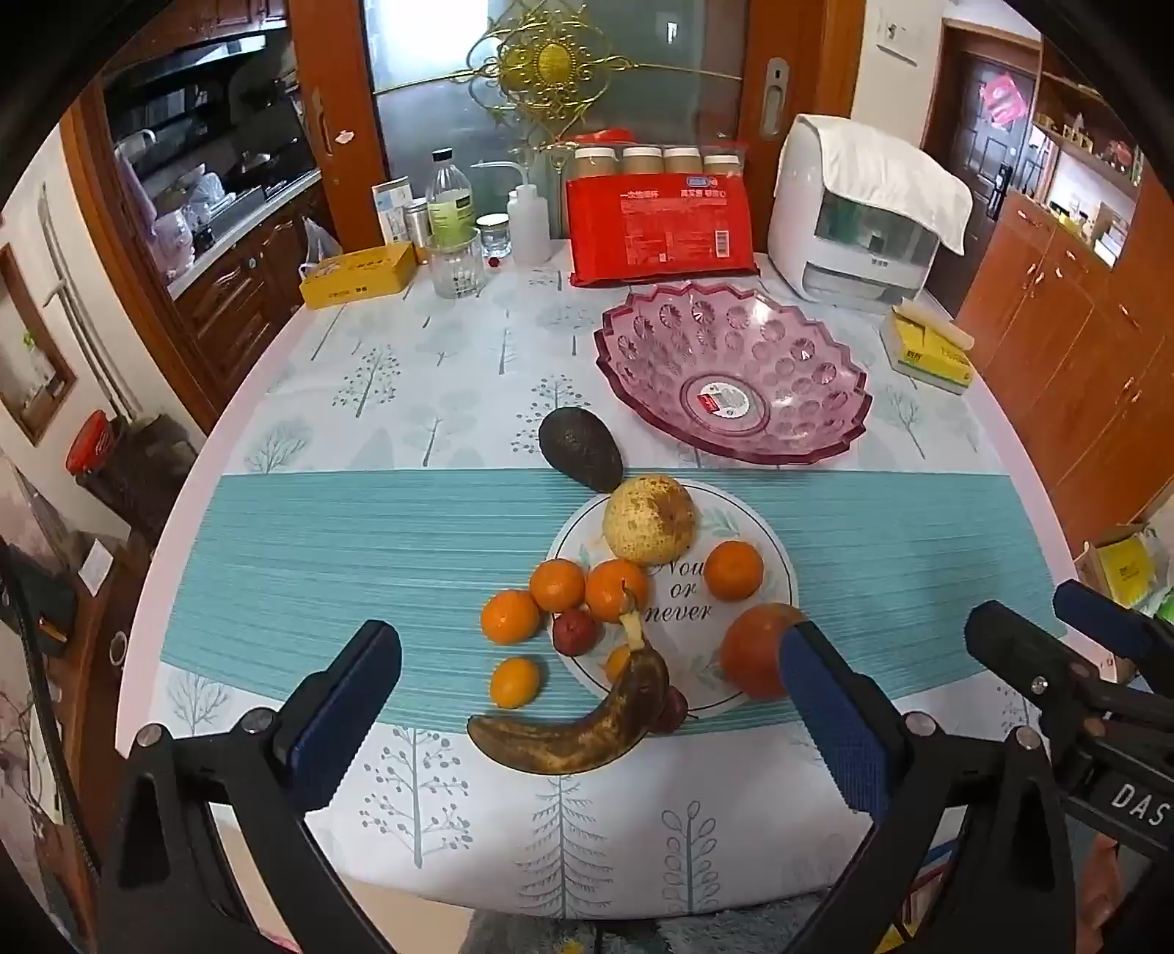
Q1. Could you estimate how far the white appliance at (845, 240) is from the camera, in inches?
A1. ~19.3 inches.

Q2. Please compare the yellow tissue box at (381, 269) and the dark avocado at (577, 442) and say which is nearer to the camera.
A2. The dark avocado.

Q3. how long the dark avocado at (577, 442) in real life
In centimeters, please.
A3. ~7.9 centimeters.

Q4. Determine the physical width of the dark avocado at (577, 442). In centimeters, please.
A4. ~5.4 centimeters.

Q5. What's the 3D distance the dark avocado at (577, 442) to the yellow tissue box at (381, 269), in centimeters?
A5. ~47.7 centimeters.

